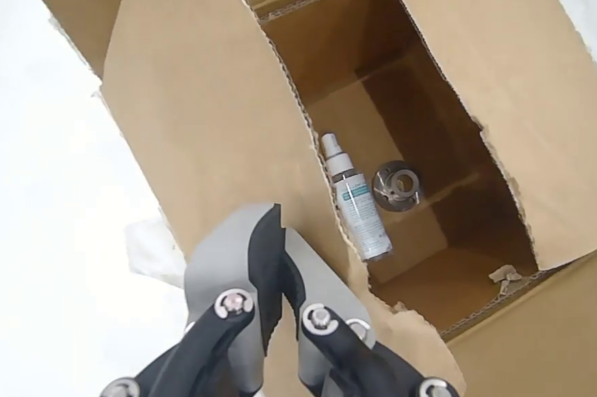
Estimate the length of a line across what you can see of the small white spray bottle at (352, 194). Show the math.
Physical size ≈ 13.8 cm
Endpoints: (329, 133), (377, 258)
Apparent size = √((377 − 329)² + (258 − 133)²) = 134 px
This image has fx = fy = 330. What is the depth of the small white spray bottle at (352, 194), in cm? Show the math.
Distance from the camera = focal length × physical size / apparent size = 330 × 13.8 / 134 = 34.0 cm
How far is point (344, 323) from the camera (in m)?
0.085
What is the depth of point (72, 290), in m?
0.343
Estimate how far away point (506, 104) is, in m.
0.209
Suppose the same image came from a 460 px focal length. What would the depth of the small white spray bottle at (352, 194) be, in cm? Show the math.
Distance from the camera = focal length × physical size / apparent size = 460 × 13.8 / 134 = 47.4 cm
